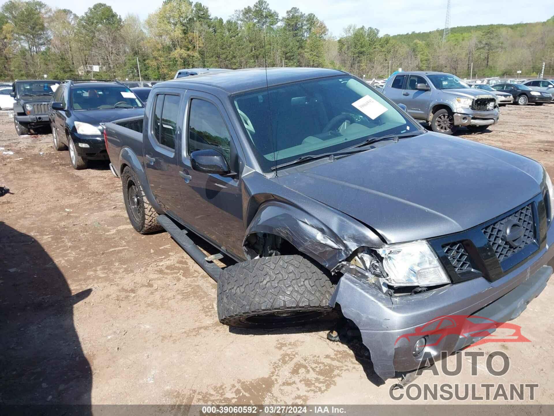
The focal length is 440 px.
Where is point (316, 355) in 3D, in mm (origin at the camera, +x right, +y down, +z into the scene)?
(276, 1025, 3084)

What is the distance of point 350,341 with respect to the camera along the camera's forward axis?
3160 mm

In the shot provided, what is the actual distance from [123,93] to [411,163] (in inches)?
365

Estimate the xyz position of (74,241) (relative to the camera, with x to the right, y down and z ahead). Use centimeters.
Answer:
(-259, 42, 566)

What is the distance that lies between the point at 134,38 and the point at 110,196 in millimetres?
57528

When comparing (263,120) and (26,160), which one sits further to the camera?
(26,160)

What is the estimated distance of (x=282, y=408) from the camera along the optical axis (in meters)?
2.62

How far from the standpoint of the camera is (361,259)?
230cm

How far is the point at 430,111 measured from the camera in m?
13.0

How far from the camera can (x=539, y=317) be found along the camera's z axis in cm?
333

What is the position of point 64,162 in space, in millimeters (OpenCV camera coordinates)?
(-5167, -1096, 10766)

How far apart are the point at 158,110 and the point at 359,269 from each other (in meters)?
2.98

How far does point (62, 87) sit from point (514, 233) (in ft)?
37.7

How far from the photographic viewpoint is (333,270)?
2350 mm

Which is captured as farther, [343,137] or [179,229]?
[179,229]

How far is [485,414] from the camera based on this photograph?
8.15 feet

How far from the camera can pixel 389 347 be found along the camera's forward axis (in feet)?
7.09

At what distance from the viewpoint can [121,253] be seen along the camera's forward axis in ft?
17.1

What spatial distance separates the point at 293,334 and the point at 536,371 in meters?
1.61

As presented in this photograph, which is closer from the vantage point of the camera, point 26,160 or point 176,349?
point 176,349

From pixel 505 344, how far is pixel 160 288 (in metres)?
2.97

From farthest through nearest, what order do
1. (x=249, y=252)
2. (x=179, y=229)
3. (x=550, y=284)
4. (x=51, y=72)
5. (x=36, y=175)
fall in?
(x=51, y=72) → (x=36, y=175) → (x=179, y=229) → (x=550, y=284) → (x=249, y=252)

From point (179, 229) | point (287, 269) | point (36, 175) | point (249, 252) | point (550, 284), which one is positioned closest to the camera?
point (287, 269)
